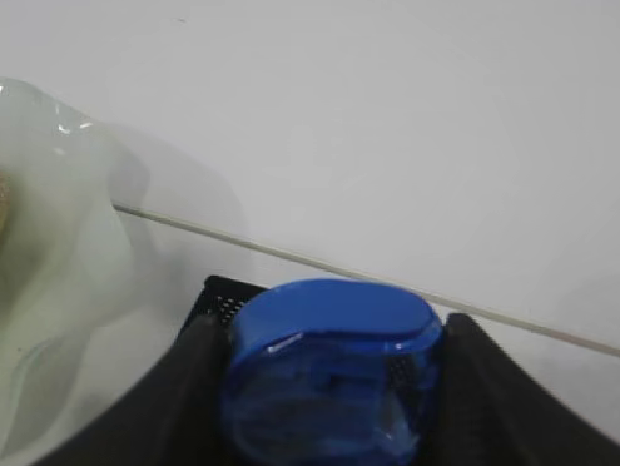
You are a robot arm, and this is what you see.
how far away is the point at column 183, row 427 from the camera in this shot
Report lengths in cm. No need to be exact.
9 centimetres or so.

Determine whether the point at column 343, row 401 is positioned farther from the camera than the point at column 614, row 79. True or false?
False.

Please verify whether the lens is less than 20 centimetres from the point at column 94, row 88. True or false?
False.

